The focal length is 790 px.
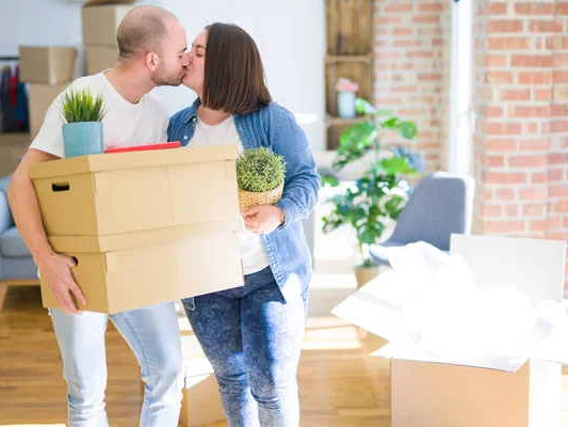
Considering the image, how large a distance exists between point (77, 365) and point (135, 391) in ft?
5.08

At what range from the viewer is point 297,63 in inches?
249

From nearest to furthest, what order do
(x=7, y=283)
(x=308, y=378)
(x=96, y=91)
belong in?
(x=96, y=91) → (x=308, y=378) → (x=7, y=283)

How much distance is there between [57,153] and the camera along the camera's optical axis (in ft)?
6.06

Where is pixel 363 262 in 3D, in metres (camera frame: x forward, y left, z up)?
(4.66, -0.47, -0.29)

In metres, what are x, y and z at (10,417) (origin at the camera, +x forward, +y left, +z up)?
(3.21, 1.11, -0.83)

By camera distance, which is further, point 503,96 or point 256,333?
point 503,96

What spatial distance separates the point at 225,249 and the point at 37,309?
340 centimetres

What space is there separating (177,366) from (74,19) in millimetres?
6013

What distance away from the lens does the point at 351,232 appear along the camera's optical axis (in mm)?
6357

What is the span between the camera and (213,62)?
1.95m

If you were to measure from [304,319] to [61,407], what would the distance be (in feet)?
5.40

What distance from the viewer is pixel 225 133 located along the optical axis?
2.04 metres

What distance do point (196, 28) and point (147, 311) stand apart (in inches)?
137

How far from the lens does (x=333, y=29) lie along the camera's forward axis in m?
6.40

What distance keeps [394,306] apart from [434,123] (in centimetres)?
475

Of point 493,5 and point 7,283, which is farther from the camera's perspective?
point 7,283

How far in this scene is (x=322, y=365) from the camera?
3.70 metres

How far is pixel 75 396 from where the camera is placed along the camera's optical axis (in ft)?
6.67

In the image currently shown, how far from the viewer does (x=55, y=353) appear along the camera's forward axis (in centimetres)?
399

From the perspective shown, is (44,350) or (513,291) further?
(44,350)

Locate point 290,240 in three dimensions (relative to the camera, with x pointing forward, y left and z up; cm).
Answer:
(206, -2, -7)

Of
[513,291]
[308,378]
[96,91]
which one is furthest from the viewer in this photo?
[308,378]
